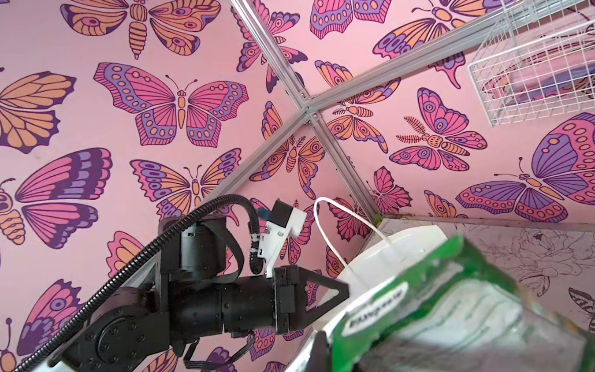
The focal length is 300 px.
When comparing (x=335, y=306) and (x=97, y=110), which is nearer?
(x=335, y=306)

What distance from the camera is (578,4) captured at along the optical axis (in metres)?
0.348

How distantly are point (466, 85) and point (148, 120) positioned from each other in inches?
25.03

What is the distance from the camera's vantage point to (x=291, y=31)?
0.721 meters

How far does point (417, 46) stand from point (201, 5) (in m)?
0.505

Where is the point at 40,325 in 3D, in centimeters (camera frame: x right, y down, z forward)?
(-42.6, 21.9, 55.7)

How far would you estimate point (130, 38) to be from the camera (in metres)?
0.643

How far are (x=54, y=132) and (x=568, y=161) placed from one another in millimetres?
915

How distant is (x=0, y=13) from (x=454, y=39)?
75.3cm

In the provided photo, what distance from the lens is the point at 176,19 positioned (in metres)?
0.687

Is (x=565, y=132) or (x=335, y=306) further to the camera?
(x=565, y=132)

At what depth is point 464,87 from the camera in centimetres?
52.3

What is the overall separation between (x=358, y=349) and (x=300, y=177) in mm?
761

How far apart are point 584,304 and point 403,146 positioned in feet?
1.428

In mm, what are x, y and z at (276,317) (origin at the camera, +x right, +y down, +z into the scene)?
(-21, 130, 325)

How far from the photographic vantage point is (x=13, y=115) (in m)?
0.554

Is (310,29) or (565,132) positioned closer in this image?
(565,132)

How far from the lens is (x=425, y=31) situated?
0.509m

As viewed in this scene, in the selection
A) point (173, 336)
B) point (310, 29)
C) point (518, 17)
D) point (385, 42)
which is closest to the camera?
point (173, 336)

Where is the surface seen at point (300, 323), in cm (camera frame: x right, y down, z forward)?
(0.5, 14.8, 35.0)

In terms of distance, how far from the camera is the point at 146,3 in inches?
25.97

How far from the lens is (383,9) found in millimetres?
534

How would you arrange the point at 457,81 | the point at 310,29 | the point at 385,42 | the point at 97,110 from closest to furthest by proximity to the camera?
the point at 457,81 < the point at 385,42 < the point at 97,110 < the point at 310,29
